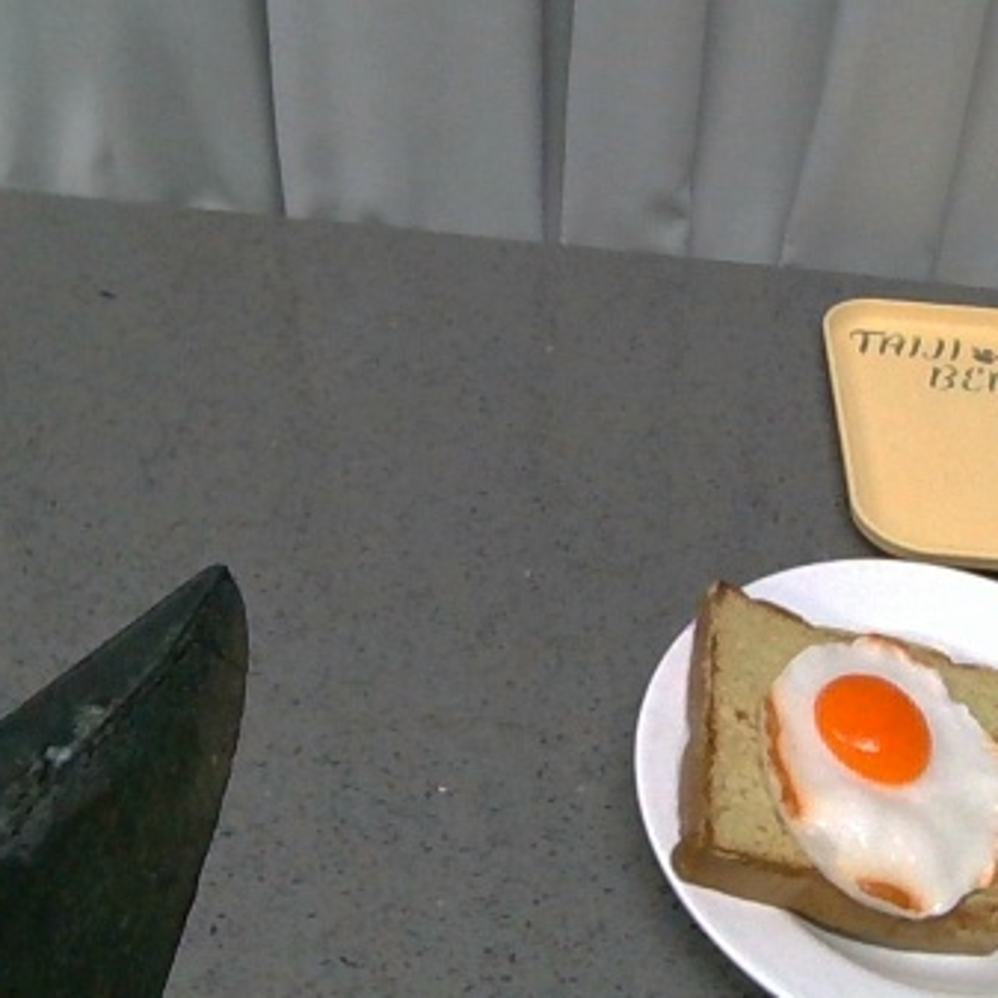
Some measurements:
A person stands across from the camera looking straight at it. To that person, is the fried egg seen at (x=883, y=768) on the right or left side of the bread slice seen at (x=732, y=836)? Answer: Left
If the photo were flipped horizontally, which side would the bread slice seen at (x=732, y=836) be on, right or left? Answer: Left
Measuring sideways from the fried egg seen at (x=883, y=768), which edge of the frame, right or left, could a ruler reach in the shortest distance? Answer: Right
